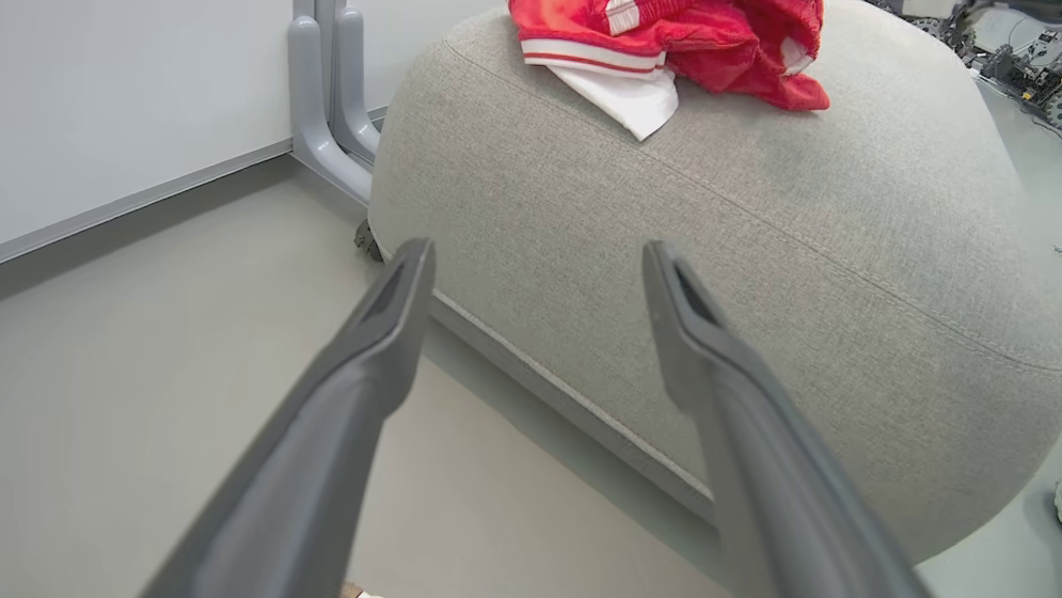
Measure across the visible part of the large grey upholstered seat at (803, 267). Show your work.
Physical size: about 50.2 cm
Edge pixels: (472, 19), (1048, 451)
Size in pixels = sqrt((1048 - 472)^2 + (451 - 19)^2) = 720 px
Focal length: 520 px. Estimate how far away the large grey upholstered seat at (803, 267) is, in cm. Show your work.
Distance from the camera = focal length * physical size / size in pixels = 520 * 50.2 / 720 = 36.3 cm
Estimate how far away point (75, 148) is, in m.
0.462
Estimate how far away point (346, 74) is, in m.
0.677
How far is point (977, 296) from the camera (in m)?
0.310
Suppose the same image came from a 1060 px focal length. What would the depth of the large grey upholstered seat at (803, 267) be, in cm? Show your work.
Distance from the camera = focal length * physical size / size in pixels = 1060 * 50.2 / 720 = 73.9 cm
